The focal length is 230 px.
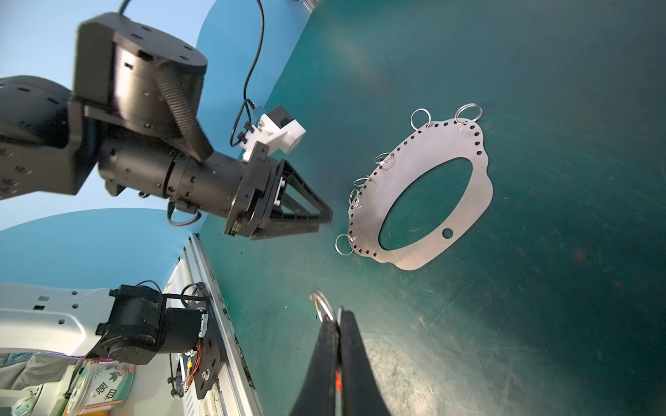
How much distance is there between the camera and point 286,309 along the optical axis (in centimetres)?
30.3

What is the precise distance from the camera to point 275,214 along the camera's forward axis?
0.212m

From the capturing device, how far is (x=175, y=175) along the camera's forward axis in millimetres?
185

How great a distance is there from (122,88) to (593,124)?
1.072ft

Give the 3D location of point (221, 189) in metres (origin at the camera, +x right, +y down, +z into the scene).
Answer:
(-0.095, -0.001, 0.195)

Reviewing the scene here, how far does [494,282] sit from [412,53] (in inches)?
11.12

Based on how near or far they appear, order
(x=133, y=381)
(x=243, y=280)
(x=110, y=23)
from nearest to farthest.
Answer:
(x=110, y=23), (x=243, y=280), (x=133, y=381)

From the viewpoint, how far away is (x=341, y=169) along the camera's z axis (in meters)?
0.332

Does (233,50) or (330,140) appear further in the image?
(233,50)

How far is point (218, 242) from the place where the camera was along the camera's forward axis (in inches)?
20.55

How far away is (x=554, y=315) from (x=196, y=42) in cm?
75.4

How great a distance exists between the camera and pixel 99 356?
28.9 centimetres

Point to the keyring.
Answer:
(420, 119)

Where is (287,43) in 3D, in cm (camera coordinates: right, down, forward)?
(-13.8, -39.0, 66.6)

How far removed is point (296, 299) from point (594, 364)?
259mm

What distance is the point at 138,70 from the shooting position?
0.152 m

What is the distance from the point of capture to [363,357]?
7.0 cm

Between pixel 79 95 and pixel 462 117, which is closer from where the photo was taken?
pixel 79 95
